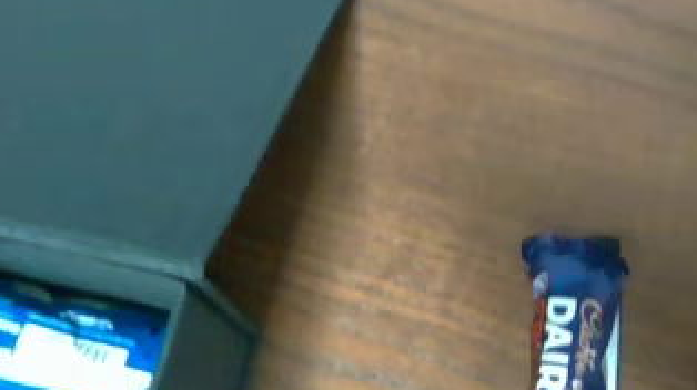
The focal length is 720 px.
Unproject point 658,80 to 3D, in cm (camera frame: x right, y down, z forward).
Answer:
(12.5, -4.6, 29.0)

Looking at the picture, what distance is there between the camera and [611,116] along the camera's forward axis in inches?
11.25

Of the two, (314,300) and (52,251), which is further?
(314,300)

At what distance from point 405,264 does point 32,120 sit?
140mm

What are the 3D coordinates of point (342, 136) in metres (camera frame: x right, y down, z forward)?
(-0.002, -0.024, 0.293)

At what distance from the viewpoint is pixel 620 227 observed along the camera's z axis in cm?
26.9

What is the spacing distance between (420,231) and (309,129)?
63 mm

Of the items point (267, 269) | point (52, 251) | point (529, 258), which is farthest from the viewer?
point (267, 269)

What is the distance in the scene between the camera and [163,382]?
186 mm

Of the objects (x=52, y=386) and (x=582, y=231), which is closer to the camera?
(x=52, y=386)

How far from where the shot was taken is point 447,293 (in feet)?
0.874

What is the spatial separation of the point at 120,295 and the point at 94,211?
0.036 meters

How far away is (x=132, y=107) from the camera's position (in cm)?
24.2

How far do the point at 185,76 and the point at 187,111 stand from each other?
0.071 ft

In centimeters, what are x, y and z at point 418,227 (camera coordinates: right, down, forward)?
(2.7, 1.2, 27.7)

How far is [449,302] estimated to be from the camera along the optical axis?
0.265 metres

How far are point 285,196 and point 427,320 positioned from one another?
7.4 cm

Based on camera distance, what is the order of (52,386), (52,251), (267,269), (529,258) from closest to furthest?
(52,251) < (52,386) < (529,258) < (267,269)

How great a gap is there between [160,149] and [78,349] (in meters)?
0.068

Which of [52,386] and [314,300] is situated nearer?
[52,386]

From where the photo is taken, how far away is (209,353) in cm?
21.8

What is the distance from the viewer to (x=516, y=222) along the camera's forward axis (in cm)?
27.4

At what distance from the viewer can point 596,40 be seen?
0.298 m
